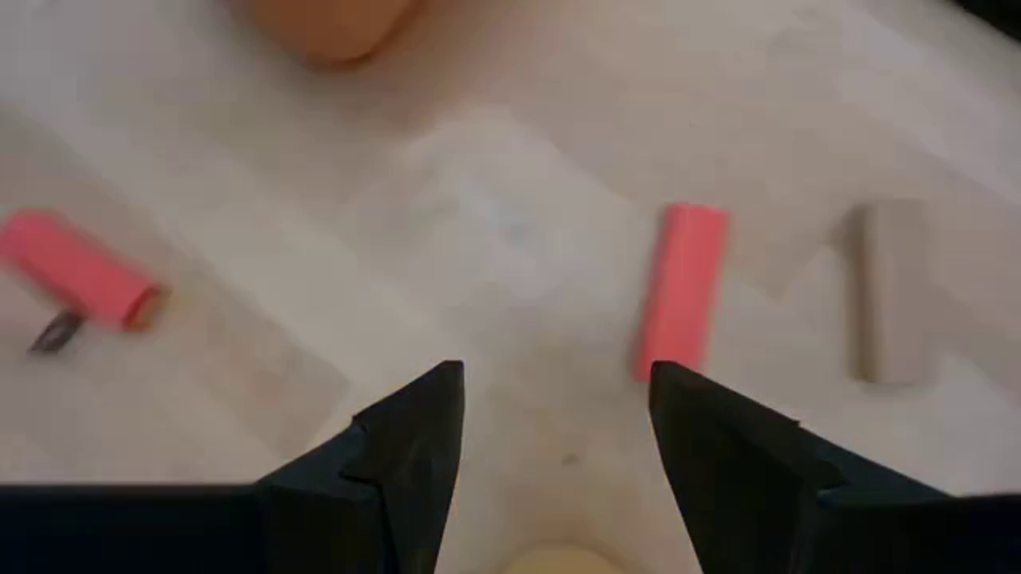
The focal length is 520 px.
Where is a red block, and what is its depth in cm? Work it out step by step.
Pixel: (683, 287)
Opposite edges: (648, 289), (714, 302)
Size in pixels = √((714 - 648)² + (302 - 289)²) = 67 px
Real size ≈ 2.8 cm
Depth = focal length · real size / size in pixels = 520 · 2.8 / 67 = 21.7 cm
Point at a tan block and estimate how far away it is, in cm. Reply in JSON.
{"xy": [890, 290], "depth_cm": 21.5}
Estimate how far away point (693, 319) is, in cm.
22.2
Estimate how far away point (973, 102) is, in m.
0.229
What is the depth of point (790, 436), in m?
0.071
